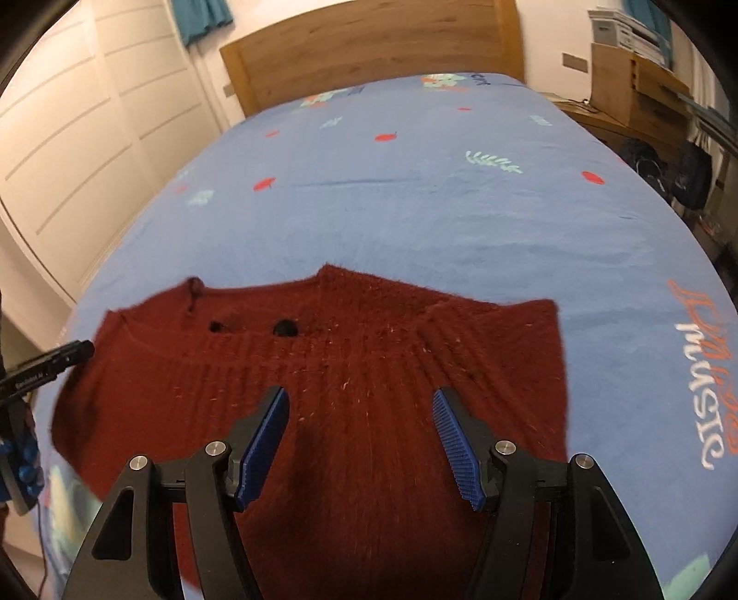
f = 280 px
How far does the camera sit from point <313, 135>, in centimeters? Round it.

57 cm

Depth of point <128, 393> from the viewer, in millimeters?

181 mm

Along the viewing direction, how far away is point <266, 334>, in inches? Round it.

8 in

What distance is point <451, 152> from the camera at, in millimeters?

382 mm

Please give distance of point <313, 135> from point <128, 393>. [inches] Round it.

25 in

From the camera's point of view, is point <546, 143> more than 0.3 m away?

Yes

